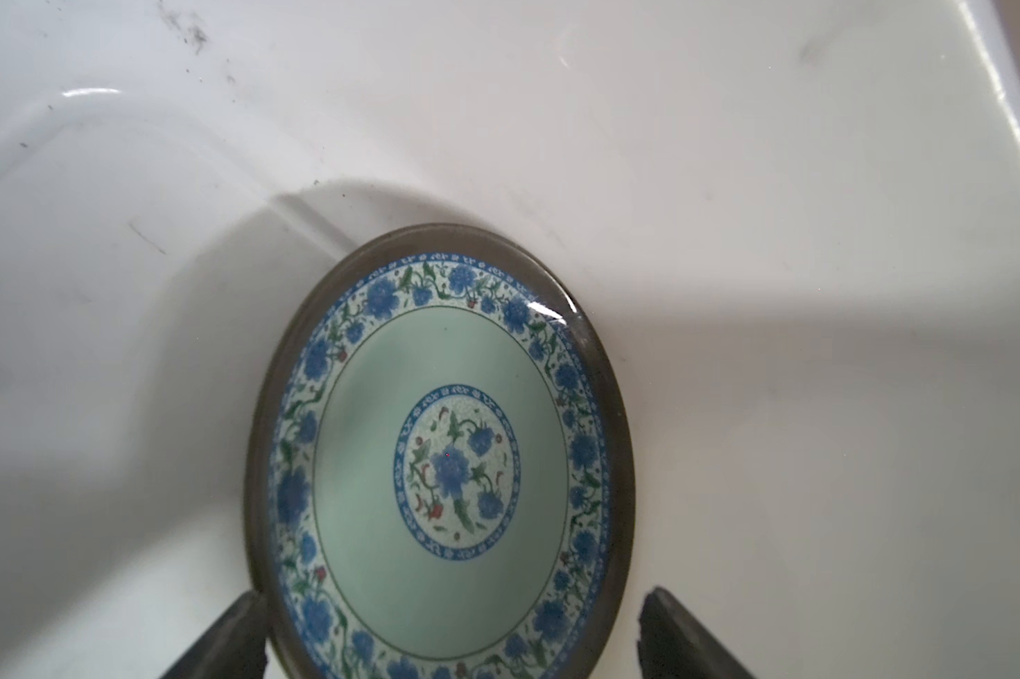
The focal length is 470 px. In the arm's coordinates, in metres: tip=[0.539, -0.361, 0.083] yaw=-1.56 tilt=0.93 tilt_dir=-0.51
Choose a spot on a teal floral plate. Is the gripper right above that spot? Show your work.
Teal floral plate: pixel (443, 483)
Going straight down, the gripper lands at: (354, 583)
Offset right in the image ≈ 0.031 m
Offset up in the image ≈ 0.026 m
Image right, in the arm's axes = (cos(yaw), sin(yaw)) = (cos(-1.56), sin(-1.56)) = (0.011, -1.000)
Image up, in the arm's axes = (-sin(yaw), cos(yaw)) = (1.000, 0.011)
Move = offset right × image right + offset up × image up = 0.031 × (0.011, -1.000) + 0.026 × (1.000, 0.011) = (0.026, -0.031) m
Target = tip + move = (0.539, -0.361) + (0.026, -0.031) = (0.565, -0.392) m
Length of the move = √(0.026² + (-0.031)²) = 0.040 m
Lined up (within 0.02 m)? 0.040 ≥ 0.02, so no
